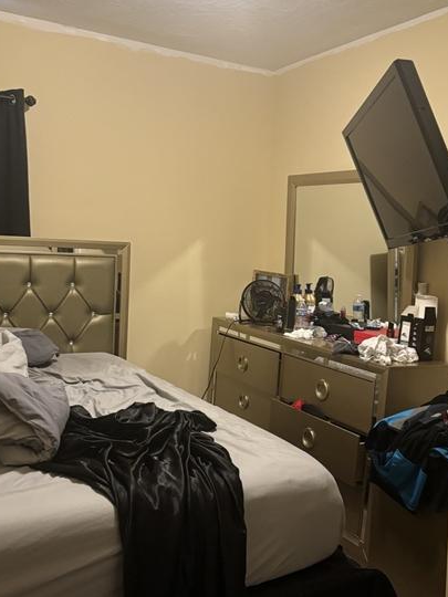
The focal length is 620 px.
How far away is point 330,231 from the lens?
12.0 feet

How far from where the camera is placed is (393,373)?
261cm

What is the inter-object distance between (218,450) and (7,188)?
6.92ft

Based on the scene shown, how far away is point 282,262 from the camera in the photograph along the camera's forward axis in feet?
13.6

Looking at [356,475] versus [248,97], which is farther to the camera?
[248,97]

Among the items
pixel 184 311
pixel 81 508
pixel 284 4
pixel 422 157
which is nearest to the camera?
pixel 81 508

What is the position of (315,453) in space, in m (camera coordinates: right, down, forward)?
(0.43, 0.72, 2.89)

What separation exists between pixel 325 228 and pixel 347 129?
0.95m

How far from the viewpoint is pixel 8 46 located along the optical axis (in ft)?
11.0

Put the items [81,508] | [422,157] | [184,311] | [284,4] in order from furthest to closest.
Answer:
[184,311], [284,4], [422,157], [81,508]

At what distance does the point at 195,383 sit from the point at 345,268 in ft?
4.16

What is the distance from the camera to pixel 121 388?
106 inches

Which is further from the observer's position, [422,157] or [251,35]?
[251,35]

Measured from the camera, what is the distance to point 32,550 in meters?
1.47

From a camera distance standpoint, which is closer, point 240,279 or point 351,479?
point 351,479

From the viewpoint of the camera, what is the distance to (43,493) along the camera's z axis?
1.61m

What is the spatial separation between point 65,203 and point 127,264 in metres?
0.50

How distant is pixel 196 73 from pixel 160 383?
6.98 feet

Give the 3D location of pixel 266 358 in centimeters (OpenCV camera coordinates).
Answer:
(22, 32, 332)

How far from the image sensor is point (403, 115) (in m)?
2.30

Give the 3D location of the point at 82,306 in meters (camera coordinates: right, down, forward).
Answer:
(-0.81, 0.05, 3.52)

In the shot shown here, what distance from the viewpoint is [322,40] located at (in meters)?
3.52

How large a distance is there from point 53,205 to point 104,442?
201cm
